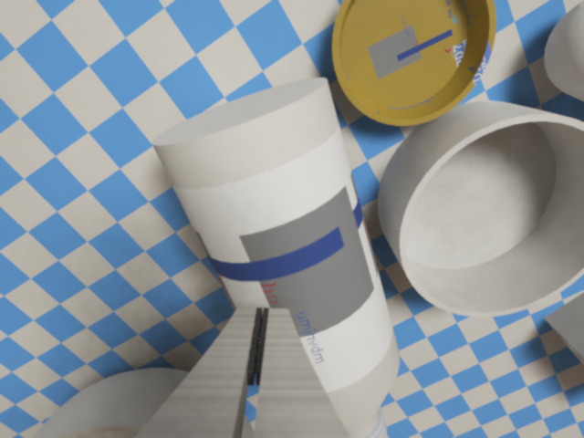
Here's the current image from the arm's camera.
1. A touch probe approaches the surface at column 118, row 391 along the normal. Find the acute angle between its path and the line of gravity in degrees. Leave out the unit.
79
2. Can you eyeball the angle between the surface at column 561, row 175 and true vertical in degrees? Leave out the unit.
2
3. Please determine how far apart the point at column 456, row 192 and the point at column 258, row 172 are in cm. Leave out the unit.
11.6
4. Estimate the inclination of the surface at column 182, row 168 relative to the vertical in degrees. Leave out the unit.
52
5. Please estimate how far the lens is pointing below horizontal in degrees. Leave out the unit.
64
